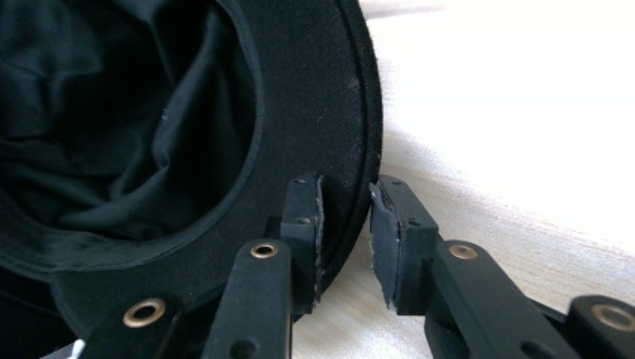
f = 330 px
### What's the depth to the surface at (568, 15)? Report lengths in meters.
0.128m

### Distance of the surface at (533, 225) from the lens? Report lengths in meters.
0.113m

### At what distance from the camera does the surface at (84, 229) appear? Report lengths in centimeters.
20.8cm

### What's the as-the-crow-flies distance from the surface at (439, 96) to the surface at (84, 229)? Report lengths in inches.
8.9in

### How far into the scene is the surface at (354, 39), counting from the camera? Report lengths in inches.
3.9in

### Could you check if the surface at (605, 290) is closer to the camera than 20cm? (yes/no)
yes

